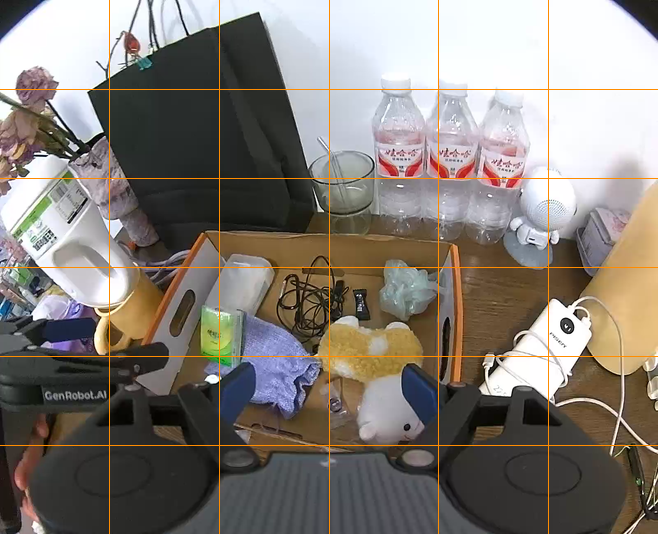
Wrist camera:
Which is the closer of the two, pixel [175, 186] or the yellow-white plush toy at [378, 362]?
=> yellow-white plush toy at [378, 362]
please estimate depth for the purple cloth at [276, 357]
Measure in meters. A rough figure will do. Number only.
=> 0.33
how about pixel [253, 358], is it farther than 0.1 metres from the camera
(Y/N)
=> Y
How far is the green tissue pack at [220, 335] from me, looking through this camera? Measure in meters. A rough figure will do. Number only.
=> 0.33
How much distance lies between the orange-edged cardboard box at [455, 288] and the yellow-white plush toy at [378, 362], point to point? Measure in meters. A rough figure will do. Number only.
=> 0.11
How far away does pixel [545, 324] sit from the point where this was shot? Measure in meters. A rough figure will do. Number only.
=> 0.27
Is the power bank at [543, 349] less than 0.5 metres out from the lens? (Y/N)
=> Y
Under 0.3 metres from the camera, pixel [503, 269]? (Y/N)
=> N
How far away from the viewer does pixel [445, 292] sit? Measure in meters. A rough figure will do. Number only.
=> 0.32
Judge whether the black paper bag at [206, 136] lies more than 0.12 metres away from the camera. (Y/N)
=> Y
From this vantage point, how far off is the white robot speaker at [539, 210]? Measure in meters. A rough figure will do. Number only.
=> 0.30
